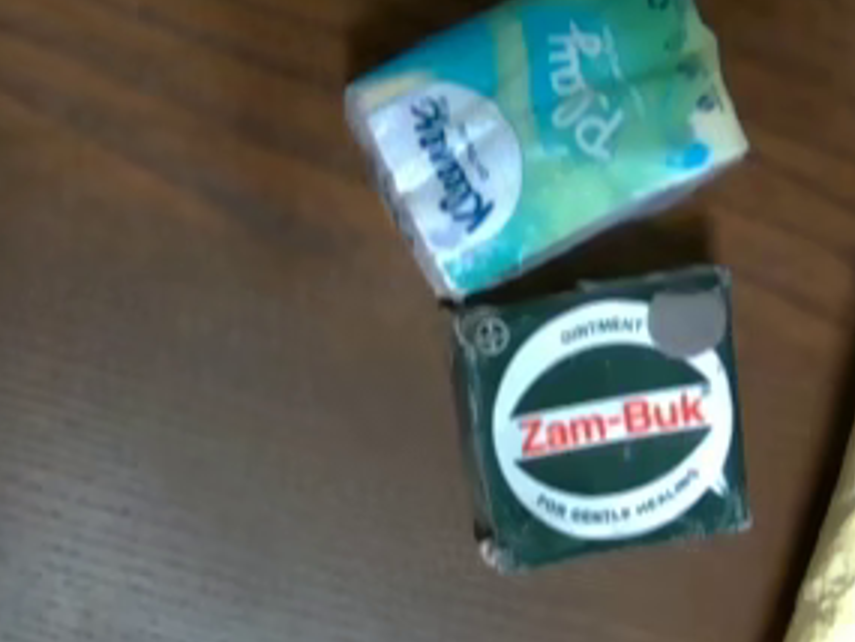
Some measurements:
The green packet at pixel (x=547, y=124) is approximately 5.1 centimeters in width.
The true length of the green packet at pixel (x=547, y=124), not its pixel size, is 7.7 centimeters.
